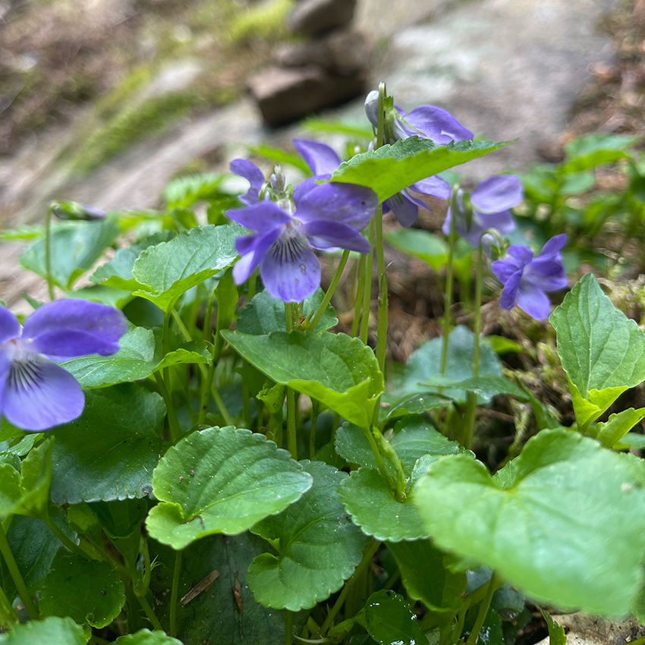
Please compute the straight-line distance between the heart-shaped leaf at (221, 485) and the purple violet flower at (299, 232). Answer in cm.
4.0 cm

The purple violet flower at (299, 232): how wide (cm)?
2.1 cm

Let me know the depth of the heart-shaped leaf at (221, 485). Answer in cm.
12.1 cm

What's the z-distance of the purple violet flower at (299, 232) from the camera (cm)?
12.8 cm

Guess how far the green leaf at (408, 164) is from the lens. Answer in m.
0.117 m

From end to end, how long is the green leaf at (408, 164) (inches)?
1.0 in

